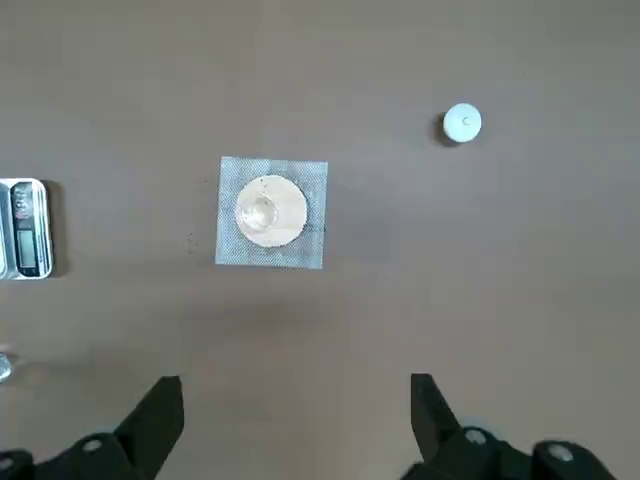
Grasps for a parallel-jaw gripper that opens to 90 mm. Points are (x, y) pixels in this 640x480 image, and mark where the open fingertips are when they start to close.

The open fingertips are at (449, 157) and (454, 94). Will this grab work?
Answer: Yes

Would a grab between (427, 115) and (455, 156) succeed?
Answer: No

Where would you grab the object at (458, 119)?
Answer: [[444, 104], [470, 147]]

